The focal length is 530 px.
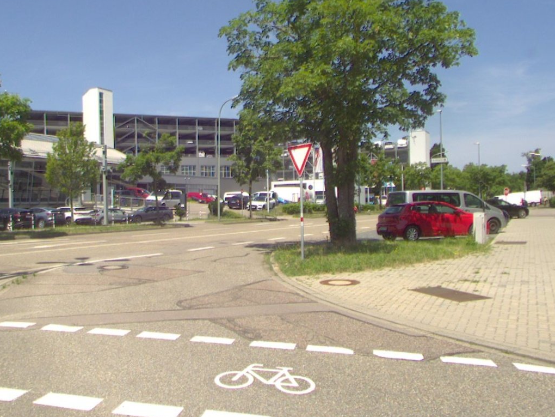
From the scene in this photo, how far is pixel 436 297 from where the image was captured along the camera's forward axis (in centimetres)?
927

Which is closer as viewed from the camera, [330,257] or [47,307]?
[47,307]

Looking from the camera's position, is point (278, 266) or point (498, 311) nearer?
point (498, 311)

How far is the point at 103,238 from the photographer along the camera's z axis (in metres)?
24.5

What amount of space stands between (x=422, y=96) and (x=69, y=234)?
18644 millimetres

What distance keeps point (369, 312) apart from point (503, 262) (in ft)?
21.4

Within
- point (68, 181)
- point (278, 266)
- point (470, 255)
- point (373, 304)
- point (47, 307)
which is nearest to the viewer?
point (47, 307)

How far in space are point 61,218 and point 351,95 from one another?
92.7ft

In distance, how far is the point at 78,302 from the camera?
8367 mm

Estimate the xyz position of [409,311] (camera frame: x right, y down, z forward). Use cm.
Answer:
(193, 147, 835)

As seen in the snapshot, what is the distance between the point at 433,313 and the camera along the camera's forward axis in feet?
27.1

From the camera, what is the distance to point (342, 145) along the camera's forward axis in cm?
1541

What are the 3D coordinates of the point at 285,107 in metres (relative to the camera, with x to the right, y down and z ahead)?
(0.23, -3.34, 18.62)

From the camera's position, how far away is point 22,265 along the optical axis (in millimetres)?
13474

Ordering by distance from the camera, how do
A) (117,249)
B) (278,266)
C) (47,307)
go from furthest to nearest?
(117,249) > (278,266) > (47,307)

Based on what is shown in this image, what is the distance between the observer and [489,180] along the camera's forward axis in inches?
2967

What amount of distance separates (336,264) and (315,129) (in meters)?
5.52

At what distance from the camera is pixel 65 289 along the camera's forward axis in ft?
31.5

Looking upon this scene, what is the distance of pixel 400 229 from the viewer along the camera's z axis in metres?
20.2

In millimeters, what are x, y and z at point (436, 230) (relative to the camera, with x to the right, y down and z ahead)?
(5621, 768, 20518)

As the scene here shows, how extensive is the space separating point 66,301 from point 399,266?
25.3 feet

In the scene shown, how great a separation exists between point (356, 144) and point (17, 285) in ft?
30.7

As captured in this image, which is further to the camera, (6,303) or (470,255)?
(470,255)
